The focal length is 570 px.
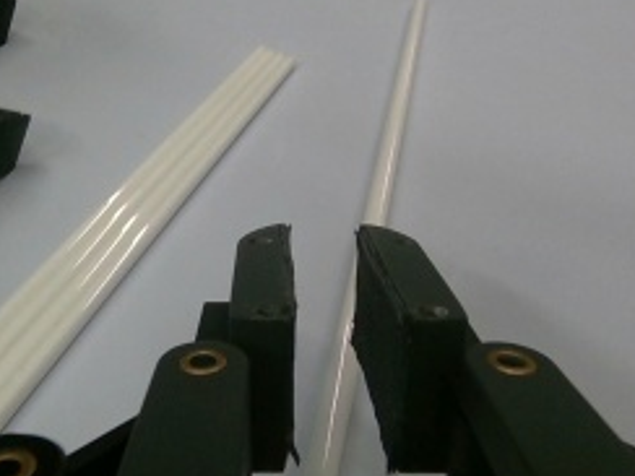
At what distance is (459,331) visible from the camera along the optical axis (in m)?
0.069

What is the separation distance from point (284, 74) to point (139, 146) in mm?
55

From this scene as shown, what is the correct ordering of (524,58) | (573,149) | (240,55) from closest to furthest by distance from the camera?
(573,149)
(524,58)
(240,55)

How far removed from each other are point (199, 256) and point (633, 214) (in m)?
0.113

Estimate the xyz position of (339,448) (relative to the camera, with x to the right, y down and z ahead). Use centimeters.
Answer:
(0.5, 4.5, 12.2)

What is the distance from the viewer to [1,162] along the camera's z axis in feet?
0.577

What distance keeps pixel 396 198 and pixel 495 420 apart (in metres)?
0.105

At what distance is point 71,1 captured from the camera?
243 millimetres

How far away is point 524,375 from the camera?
0.064m

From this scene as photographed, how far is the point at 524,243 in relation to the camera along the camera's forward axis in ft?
0.478

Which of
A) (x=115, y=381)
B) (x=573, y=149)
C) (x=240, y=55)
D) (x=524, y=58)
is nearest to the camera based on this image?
(x=115, y=381)

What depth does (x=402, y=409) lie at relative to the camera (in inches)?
2.82

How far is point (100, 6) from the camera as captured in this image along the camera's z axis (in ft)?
0.776

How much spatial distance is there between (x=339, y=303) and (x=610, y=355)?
60 millimetres

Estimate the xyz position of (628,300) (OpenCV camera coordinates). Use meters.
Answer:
(0.071, 0.014, 0.134)

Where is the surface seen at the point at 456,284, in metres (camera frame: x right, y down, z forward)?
(0.034, 0.011, 0.141)

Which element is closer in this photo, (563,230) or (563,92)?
(563,230)

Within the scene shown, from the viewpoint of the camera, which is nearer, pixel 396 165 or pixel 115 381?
pixel 115 381

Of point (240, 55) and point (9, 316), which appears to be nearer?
point (9, 316)

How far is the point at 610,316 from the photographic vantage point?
13.2 centimetres

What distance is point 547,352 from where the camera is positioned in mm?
129

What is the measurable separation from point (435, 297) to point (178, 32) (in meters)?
0.183

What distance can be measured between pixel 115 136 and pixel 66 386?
3.46 inches
